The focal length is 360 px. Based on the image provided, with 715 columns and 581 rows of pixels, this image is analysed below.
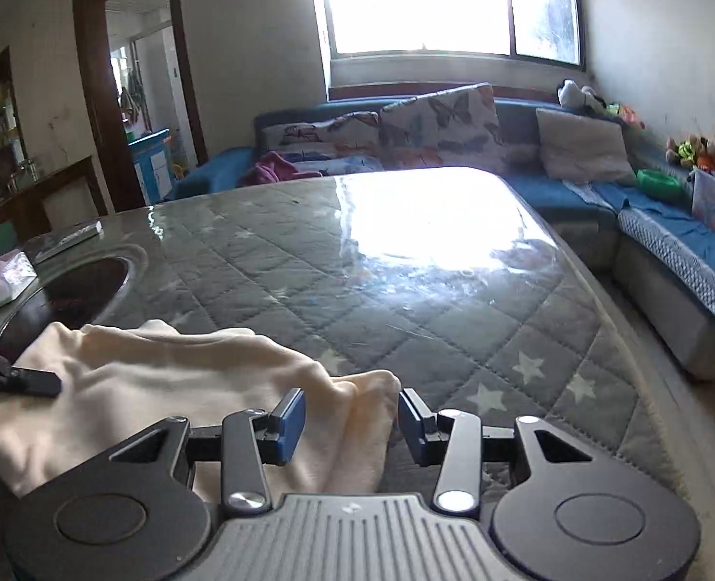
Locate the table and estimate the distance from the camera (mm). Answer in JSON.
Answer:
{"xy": [399, 290], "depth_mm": 277}

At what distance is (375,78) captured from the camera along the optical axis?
2.191m

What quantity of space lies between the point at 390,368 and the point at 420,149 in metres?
1.650

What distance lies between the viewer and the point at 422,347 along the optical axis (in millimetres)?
222

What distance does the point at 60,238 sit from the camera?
22.67 inches

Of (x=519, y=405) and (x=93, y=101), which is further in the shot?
(x=93, y=101)

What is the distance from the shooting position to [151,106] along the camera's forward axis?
10.546 feet

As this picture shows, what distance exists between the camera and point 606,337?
0.679 ft

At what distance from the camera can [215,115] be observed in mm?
1794

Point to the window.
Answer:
[447, 15]

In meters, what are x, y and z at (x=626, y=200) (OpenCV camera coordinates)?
(1.171, -0.412, 1.191)

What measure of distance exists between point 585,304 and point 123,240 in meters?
0.601

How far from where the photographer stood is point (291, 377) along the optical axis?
0.560ft

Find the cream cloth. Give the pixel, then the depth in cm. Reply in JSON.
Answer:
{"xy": [168, 386], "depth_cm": 17.5}

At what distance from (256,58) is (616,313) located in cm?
207.0

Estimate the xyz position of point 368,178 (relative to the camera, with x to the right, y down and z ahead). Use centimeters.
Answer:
(1.8, -17.7, 54.3)

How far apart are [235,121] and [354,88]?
2.438 feet

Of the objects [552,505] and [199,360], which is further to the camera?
[199,360]

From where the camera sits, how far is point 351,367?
21.3 cm
